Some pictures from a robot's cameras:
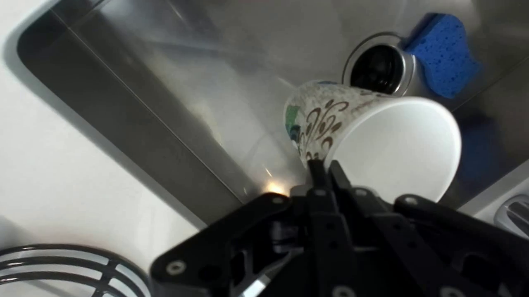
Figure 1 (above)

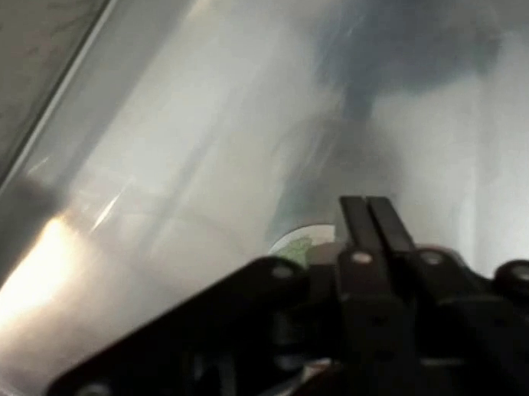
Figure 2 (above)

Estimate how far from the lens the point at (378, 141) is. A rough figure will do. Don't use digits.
twenty-three centimetres
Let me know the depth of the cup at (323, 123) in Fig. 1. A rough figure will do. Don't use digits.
eighteen centimetres
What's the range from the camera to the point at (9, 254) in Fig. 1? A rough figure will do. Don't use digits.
twenty-three centimetres
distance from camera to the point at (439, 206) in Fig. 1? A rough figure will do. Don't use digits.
twelve centimetres
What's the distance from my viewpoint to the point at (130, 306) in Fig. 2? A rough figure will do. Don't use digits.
twenty-nine centimetres
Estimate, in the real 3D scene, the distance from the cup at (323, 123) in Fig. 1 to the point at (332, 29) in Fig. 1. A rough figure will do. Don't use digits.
twenty-six centimetres
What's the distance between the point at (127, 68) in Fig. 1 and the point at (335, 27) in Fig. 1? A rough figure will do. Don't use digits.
twenty-six centimetres
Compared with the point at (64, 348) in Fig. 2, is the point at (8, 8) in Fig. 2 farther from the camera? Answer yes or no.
no
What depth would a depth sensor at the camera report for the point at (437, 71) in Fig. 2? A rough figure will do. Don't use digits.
twenty-one centimetres
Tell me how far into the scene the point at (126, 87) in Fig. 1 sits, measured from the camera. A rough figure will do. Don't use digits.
thirty-seven centimetres
